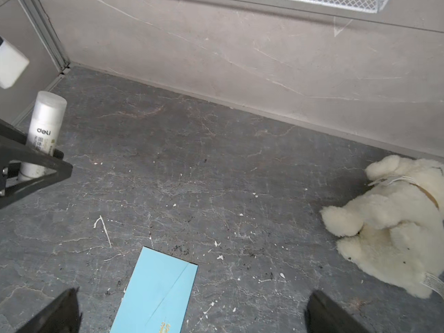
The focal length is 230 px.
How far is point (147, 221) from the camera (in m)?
0.466
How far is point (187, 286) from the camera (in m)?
0.402
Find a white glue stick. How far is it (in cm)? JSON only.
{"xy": [46, 124], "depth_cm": 22.8}
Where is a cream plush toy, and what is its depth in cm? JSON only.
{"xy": [395, 225], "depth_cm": 33.3}
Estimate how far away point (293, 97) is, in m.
0.556
